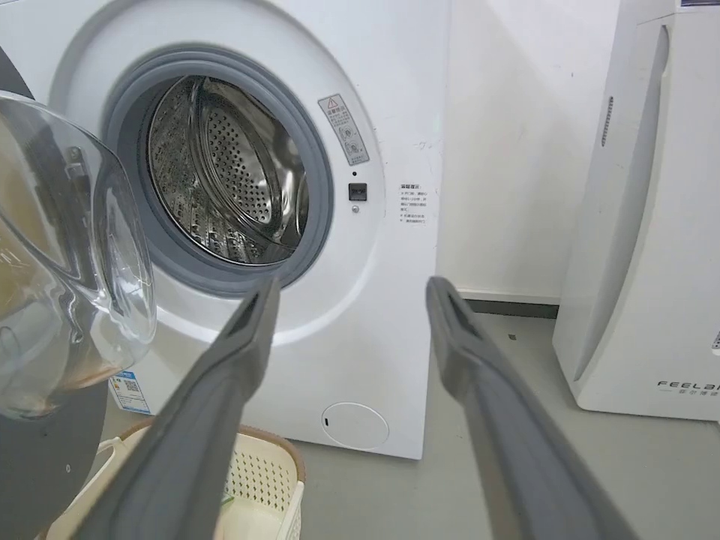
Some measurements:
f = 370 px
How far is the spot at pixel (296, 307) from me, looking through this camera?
21.3 in
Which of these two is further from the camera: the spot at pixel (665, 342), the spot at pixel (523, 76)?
the spot at pixel (523, 76)
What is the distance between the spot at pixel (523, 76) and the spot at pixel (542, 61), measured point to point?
1.7 in
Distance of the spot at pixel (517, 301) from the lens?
39.2 in
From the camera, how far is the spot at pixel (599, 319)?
26.1 in
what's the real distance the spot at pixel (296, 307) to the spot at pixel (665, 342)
23.7 in
